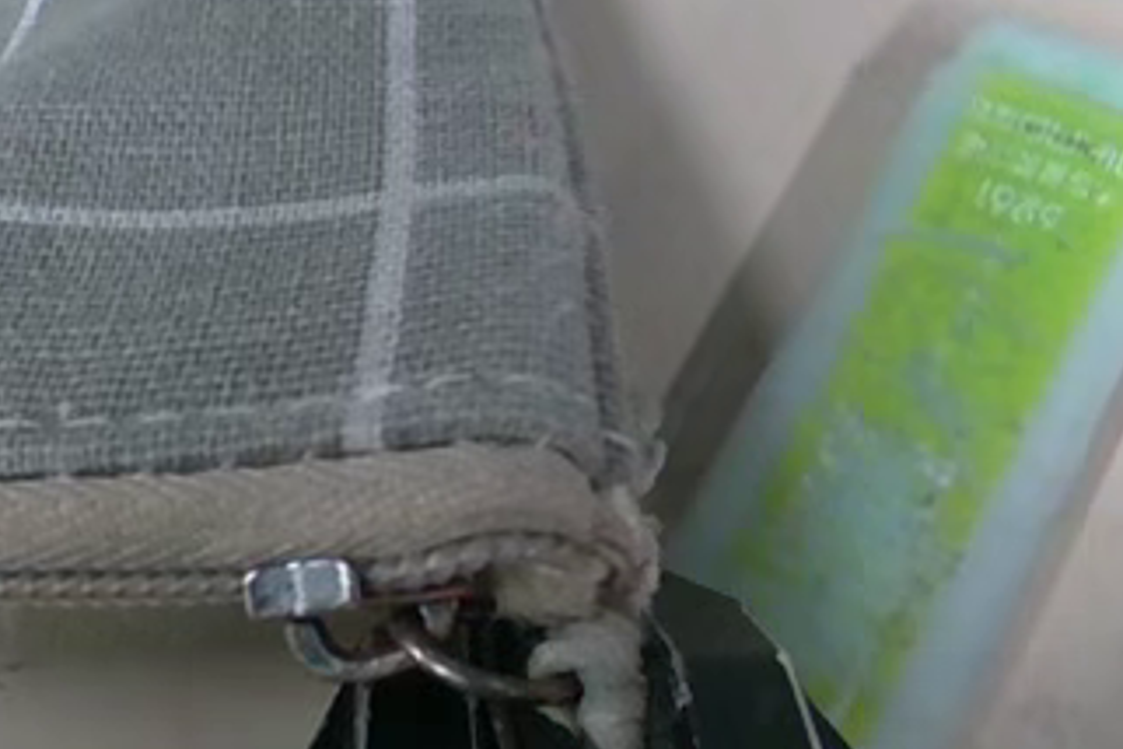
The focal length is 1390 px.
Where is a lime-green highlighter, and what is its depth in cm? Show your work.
Location: (893, 481)
Edge pixels: (808, 314), (1086, 462)
Apparent size = √((1086 − 808)² + (462 − 314)²) = 315 px
Physical size ≈ 2.5 cm
Depth = focal length × physical size / apparent size = 1390 × 2.5 / 315 = 11.0 cm
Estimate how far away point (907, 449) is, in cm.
10.9
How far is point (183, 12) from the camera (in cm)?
10.9
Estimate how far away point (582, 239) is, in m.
0.085
